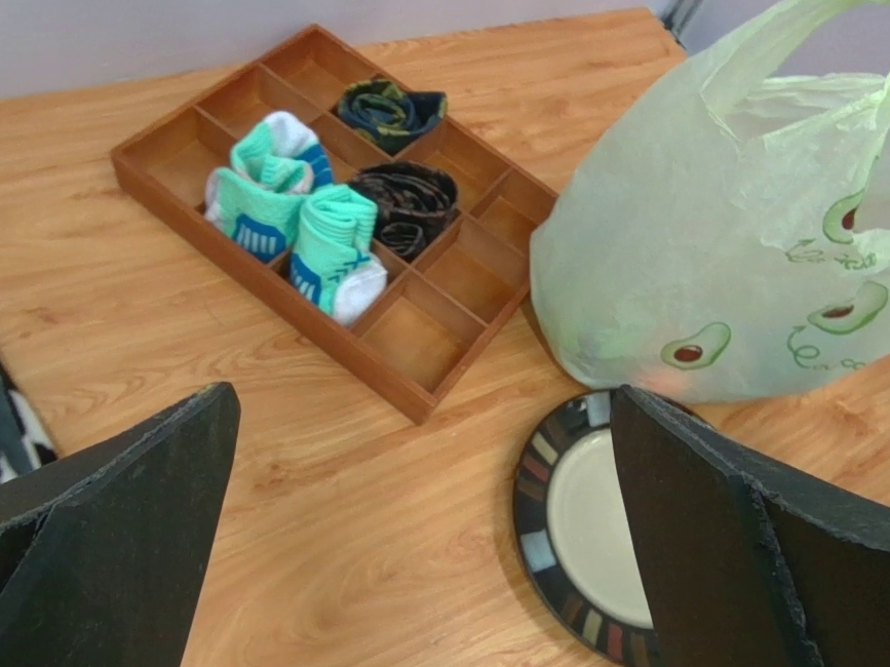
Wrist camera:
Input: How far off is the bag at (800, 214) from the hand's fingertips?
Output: 0.334 m.
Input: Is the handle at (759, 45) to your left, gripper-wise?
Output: No.
